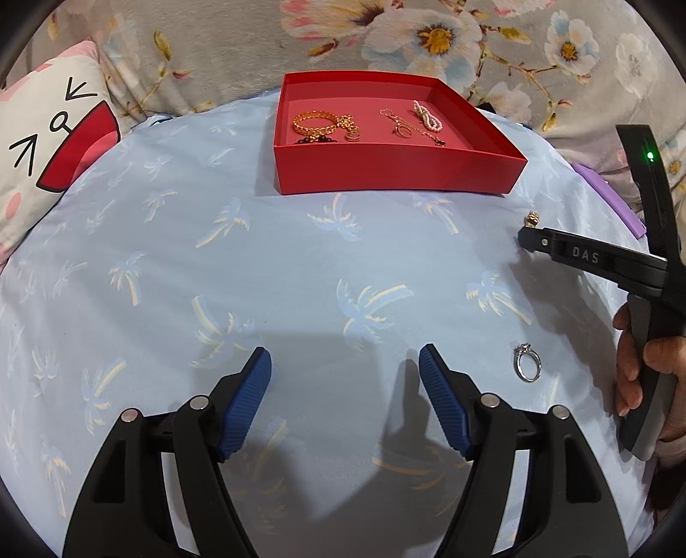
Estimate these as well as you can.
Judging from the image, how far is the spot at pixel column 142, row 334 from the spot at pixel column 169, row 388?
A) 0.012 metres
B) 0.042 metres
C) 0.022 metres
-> B
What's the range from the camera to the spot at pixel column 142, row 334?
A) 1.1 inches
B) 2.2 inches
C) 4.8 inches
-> C
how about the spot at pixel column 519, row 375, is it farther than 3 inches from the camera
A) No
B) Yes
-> B
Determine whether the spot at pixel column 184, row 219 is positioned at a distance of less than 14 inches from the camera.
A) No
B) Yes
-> B
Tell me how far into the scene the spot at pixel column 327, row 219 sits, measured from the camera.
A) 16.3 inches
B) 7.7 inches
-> B
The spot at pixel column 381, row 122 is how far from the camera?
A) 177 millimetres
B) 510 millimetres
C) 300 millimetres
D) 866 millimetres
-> C
